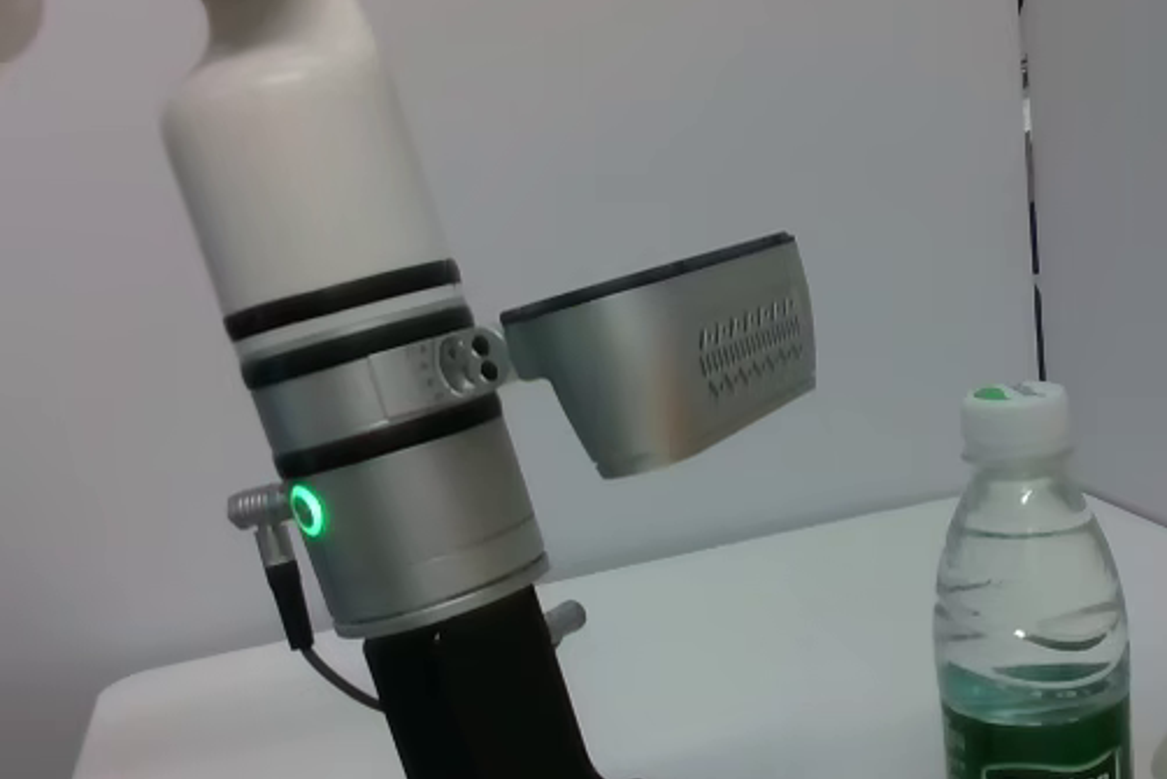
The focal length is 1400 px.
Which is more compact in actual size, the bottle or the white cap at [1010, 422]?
white cap
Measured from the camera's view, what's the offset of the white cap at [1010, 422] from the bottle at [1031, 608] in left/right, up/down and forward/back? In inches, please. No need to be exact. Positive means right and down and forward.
0, -2, 0
